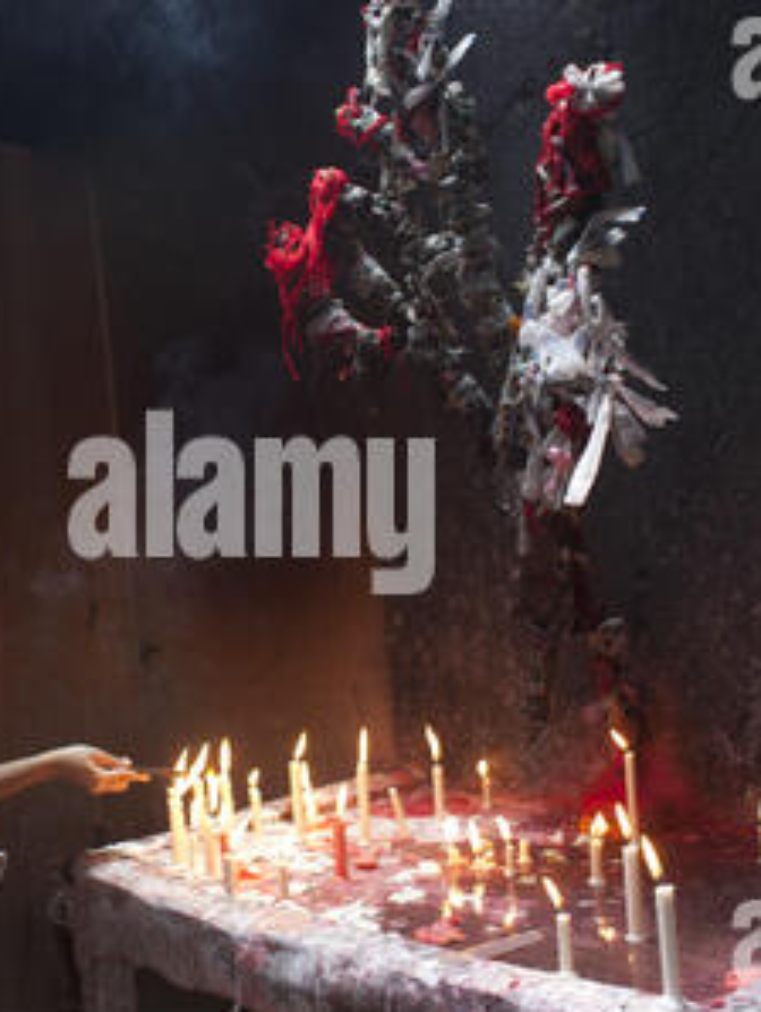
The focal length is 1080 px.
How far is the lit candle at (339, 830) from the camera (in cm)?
302.8
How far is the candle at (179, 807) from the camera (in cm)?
315.2
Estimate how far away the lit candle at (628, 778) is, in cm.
290.8
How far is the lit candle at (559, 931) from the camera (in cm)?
215.2
